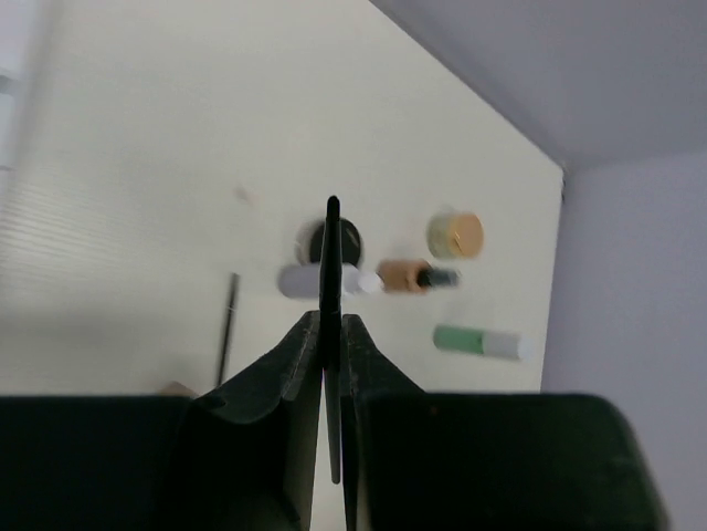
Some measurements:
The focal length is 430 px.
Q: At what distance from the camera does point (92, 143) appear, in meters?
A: about 0.296 meters
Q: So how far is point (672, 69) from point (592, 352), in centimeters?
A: about 45.7 centimeters
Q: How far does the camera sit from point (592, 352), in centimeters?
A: about 76.1 centimeters
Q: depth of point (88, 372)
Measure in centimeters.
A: about 29.6 centimeters
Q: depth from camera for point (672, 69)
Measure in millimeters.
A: about 537 millimeters
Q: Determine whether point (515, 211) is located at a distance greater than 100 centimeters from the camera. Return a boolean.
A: false
